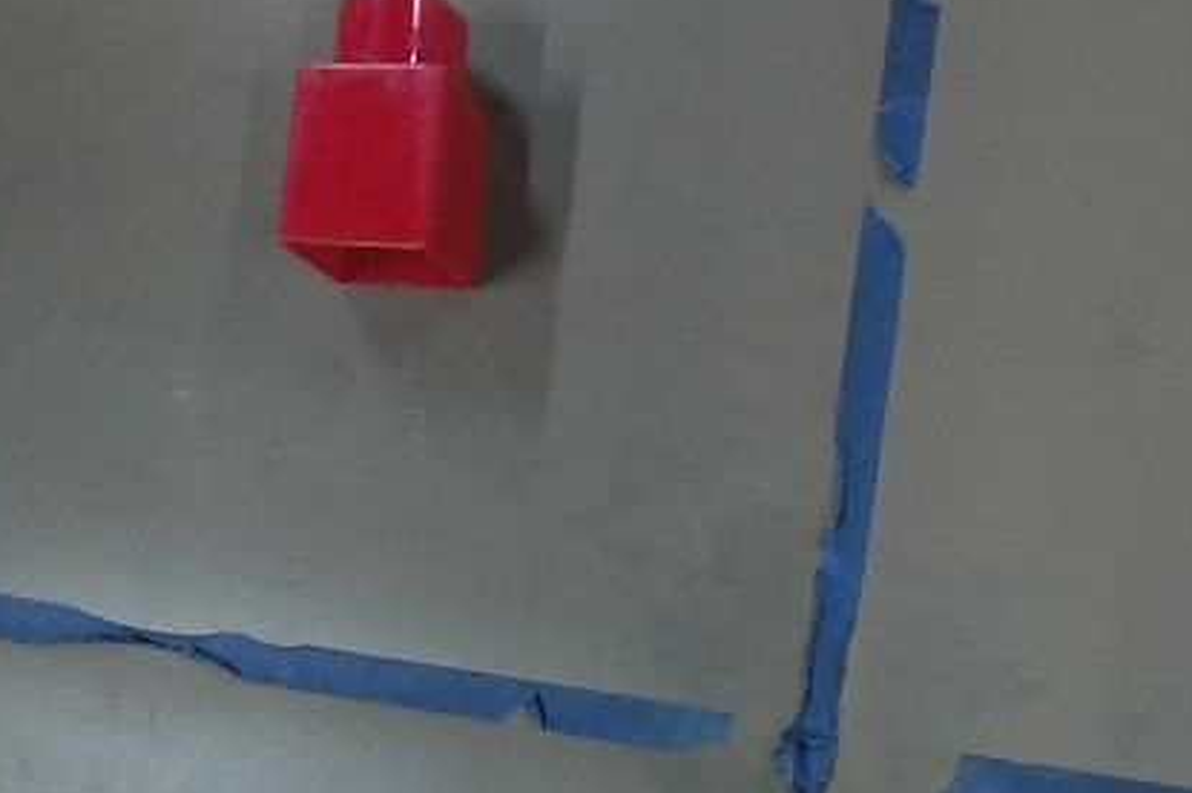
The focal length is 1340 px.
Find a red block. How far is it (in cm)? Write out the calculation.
Position in the image: (392, 136)
Endpoints: (292, 127), (487, 141)
Apparent size = sqrt((487 - 292)^2 + (141 - 127)^2) = 196 px
True size ≈ 4.0 cm
Distance = focal length * true size / apparent size = 1340 * 4.0 / 196 = 27.3 cm
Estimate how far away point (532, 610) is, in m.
0.283
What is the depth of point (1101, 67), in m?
0.275
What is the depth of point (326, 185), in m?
0.262
